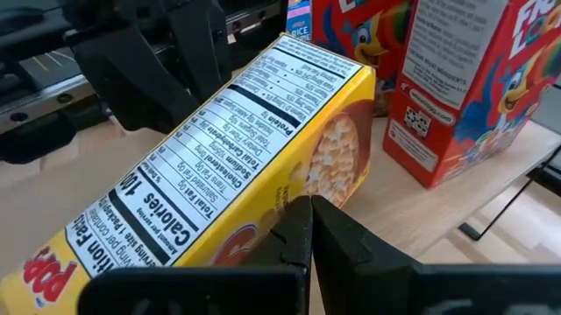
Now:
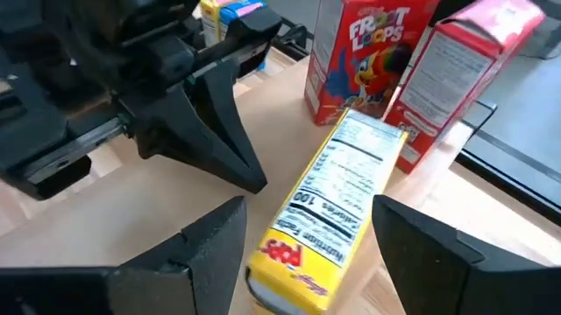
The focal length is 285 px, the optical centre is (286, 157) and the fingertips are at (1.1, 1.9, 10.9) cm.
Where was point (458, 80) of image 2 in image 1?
[470, 19]
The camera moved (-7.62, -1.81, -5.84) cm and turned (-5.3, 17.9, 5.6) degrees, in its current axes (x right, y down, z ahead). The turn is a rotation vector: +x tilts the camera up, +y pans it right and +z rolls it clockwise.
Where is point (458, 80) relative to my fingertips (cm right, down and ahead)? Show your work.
In image 1: (470, 19)
Lens distortion: small
With the camera's turn undone = (470, 19) rotated by (5.3, -17.9, -5.6) degrees = (354, -7)
Parallax in x = 354 - 458 = -104 px
Pixels from centre = 354 - 286 = 68 px
Depth = (focal length · move right - pixels from centre · move ahead) / parallax = (285 · (-7.62) - 68 · (-5.84)) / (-104) = (-2171.7 - (-397.12)) / (-104) = -1774.58 / (-104) = 17.1 cm
Right of the camera = (x - centre x) · depth / focal length = (458 - 286) · 17.1 / 285 = 10.3 cm
Down from the camera = (y - centre y) · depth / focal length = (80 - 157) · 17.1 / 285 = -4.6 cm
Offset = (right, down, depth) - fingertips = (10.3, -4.6, 17.1) - (1.1, 1.9, 10.9) = (9.2, -6.5, 6.2) cm
Between the fingers? no
